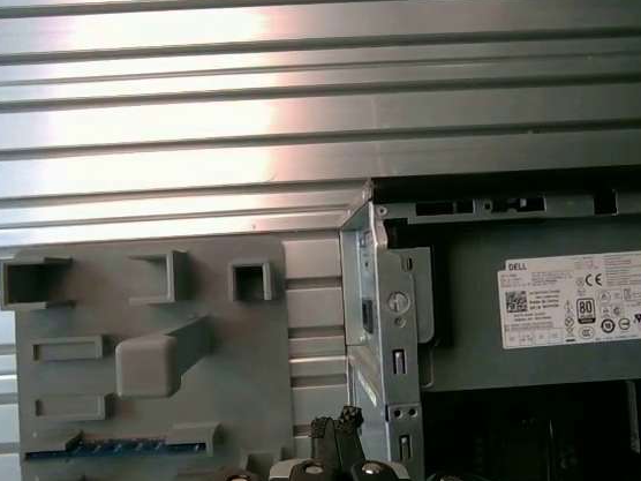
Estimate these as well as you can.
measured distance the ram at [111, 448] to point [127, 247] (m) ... 0.16
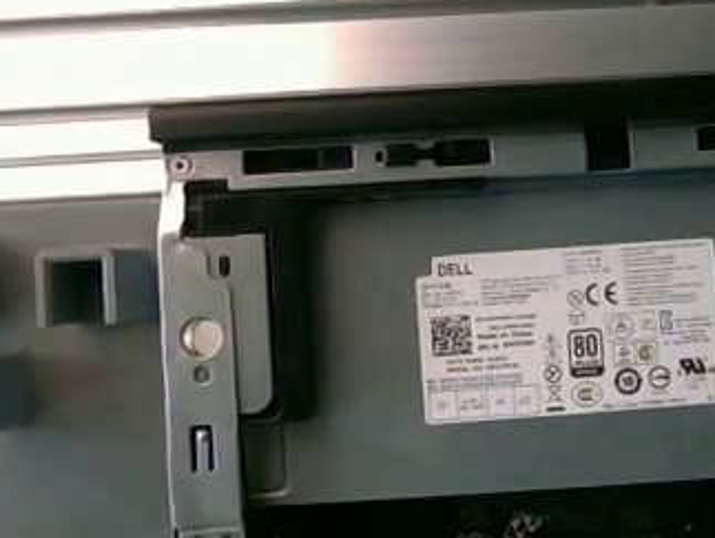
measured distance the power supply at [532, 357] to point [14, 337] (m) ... 0.25
